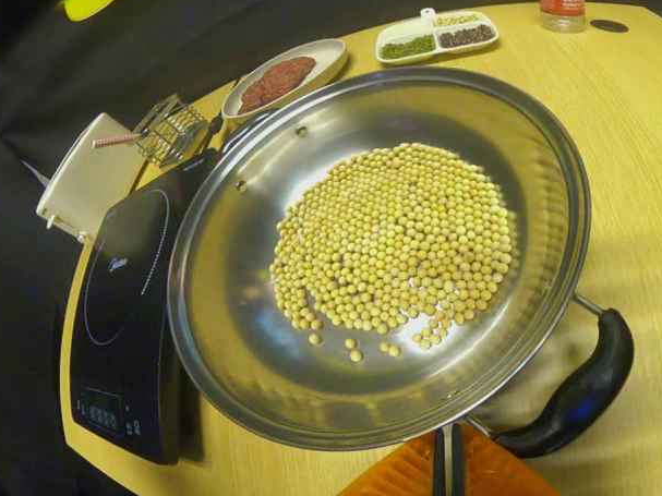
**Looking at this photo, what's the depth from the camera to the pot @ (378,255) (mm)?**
The pot @ (378,255) sits about 215 mm away.

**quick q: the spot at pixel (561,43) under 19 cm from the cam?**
No.

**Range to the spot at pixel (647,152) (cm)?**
Maybe 18.3 cm.

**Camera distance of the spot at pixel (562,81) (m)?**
It's about 0.262 m away.

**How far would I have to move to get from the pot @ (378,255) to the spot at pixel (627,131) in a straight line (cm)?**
Estimated: 24.2 cm.

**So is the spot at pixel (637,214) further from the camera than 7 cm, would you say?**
Yes.

